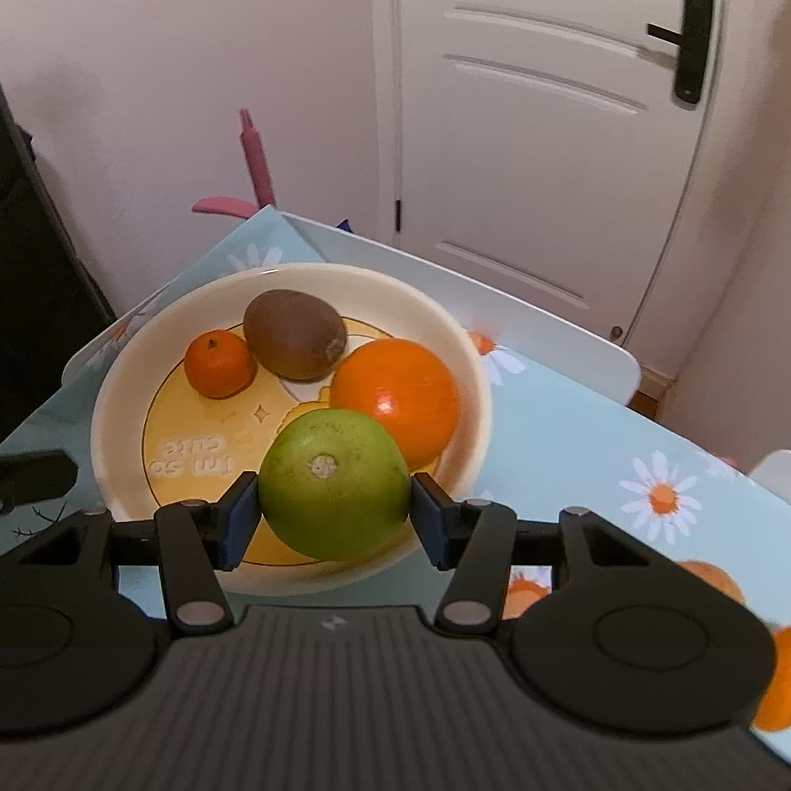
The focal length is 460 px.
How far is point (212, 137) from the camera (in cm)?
74.8
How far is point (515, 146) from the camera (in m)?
0.933
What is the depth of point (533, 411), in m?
0.238
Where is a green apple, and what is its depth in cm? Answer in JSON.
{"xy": [333, 479], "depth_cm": 12.1}
